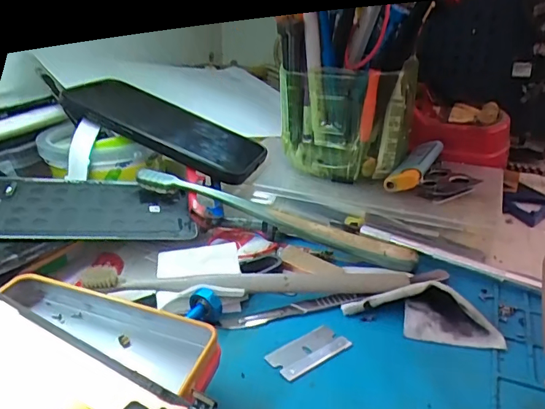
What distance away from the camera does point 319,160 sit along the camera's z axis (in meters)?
0.340

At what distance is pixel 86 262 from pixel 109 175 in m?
0.067

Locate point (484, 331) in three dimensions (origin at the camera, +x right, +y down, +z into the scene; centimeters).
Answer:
(10.3, 6.2, 23.1)

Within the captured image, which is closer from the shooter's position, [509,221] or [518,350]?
[518,350]

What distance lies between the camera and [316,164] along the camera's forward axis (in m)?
0.343

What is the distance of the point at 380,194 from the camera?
315 millimetres

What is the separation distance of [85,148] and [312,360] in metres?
0.213

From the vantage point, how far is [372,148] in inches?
13.00

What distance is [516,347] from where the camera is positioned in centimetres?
22.5

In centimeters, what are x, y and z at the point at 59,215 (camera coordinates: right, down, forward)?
(-12.3, 0.6, 27.4)

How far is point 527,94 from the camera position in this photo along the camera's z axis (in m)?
0.425

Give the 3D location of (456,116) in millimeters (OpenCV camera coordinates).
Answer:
(152, -73, 392)

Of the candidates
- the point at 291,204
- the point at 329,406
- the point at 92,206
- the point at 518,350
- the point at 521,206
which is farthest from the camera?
the point at 521,206

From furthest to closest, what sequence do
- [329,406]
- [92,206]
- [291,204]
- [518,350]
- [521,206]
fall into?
[521,206] > [291,204] > [92,206] > [518,350] > [329,406]

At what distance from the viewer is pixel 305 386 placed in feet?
0.668

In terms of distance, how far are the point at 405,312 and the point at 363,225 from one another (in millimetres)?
76

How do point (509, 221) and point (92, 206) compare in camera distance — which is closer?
point (92, 206)

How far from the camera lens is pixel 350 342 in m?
0.227

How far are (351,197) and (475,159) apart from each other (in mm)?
119

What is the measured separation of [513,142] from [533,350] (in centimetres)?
28.4

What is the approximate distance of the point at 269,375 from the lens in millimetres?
209

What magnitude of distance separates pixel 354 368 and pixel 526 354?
0.081m

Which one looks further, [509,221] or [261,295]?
[509,221]
